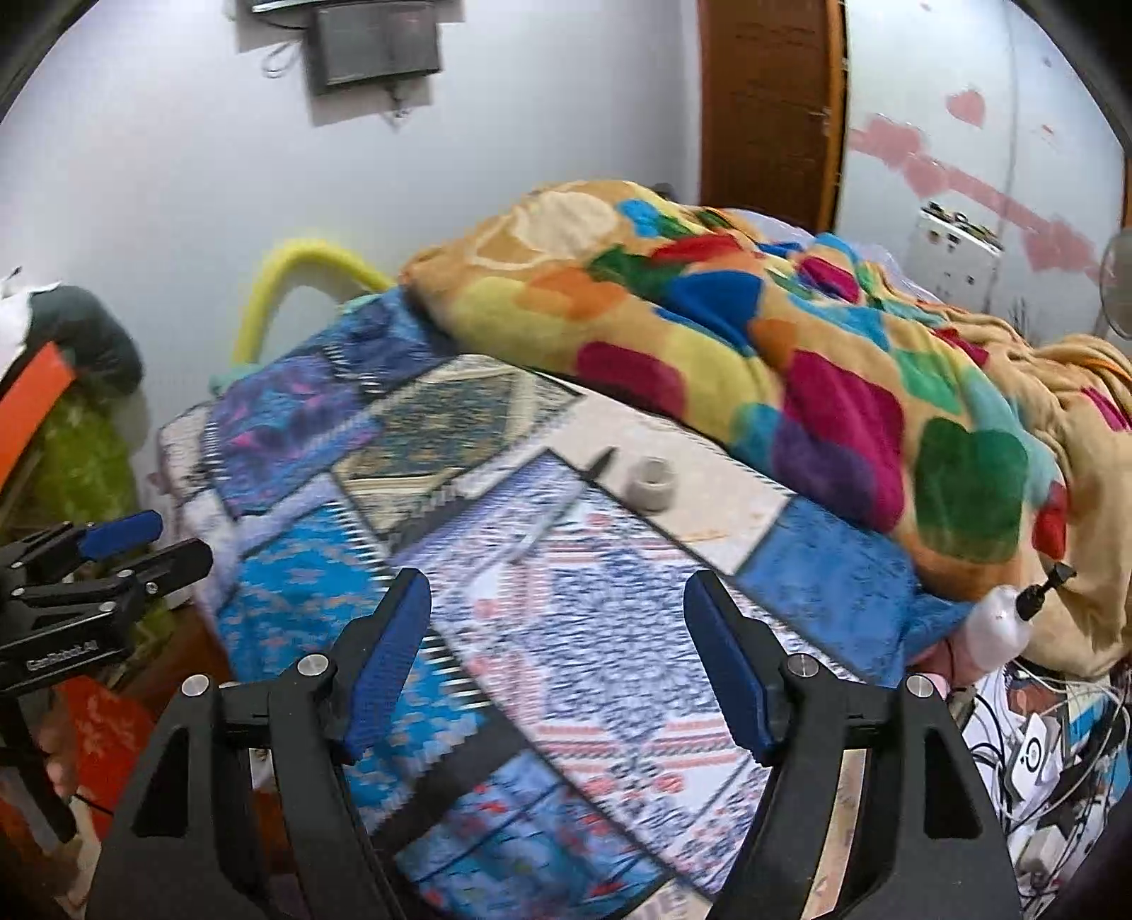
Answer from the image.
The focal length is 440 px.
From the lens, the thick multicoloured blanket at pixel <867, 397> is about 33.6cm away.
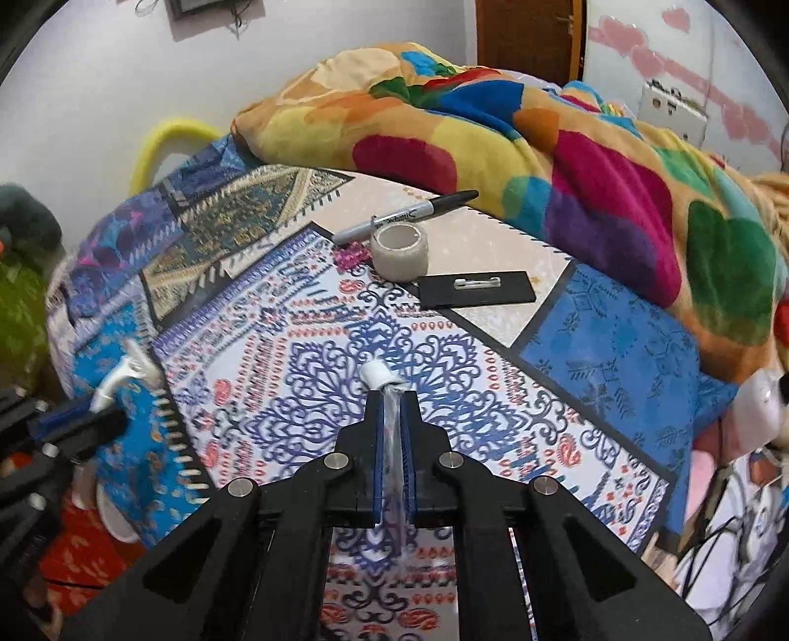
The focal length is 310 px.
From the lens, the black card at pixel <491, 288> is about 18.2cm away.
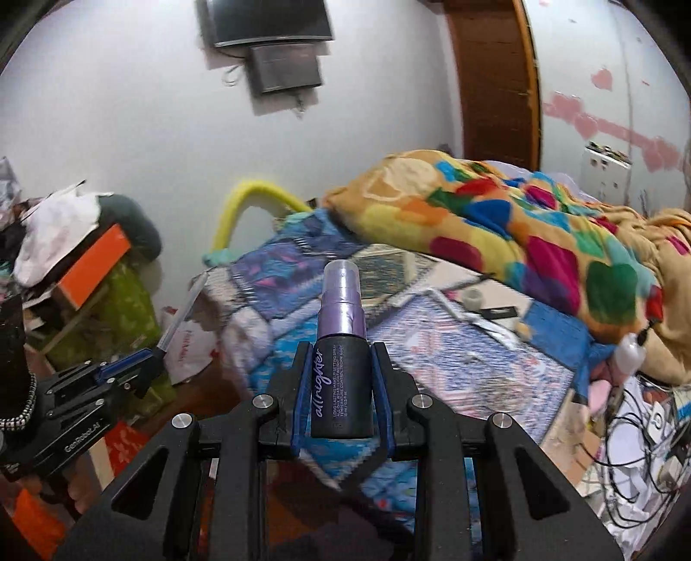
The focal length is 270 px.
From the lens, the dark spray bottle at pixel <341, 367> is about 10.3cm away.
